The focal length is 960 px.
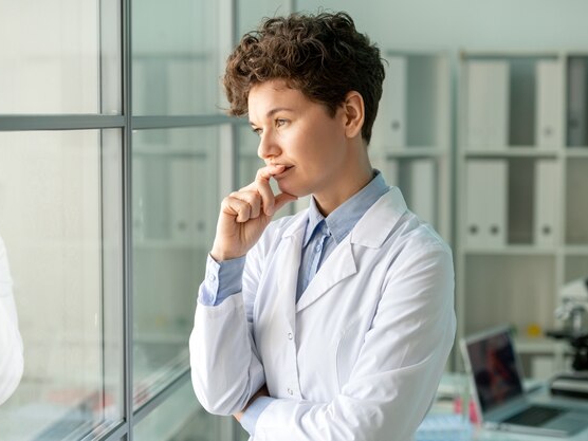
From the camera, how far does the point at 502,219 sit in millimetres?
4494

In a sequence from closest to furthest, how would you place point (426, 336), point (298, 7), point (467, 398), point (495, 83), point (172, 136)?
point (426, 336), point (172, 136), point (467, 398), point (298, 7), point (495, 83)

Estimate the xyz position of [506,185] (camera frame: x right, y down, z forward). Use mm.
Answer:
(991, -163, 4482)

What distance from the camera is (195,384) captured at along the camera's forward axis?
5.17 ft

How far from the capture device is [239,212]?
1.51 m

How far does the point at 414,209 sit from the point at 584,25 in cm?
138

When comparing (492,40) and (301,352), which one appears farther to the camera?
(492,40)

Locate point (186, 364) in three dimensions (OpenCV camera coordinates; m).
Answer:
(-0.29, 0.38, 2.56)

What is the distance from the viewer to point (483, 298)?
4.76m

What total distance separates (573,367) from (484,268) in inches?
57.6

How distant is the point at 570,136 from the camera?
175 inches

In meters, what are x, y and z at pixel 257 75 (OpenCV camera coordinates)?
(-0.05, -0.22, 1.43)

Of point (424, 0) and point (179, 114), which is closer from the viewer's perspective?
point (179, 114)

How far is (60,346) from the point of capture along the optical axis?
1.69 m

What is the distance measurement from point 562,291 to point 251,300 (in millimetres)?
1924

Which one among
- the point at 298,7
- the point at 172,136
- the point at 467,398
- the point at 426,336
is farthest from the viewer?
the point at 298,7

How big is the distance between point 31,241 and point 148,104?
30.1 inches

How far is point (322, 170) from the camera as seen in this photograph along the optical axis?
146 centimetres

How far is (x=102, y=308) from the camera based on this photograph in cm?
187

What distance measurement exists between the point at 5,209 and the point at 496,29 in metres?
3.85

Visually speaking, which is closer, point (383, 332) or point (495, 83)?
point (383, 332)

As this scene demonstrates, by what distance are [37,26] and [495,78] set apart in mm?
3190

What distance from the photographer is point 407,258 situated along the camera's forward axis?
56.9 inches
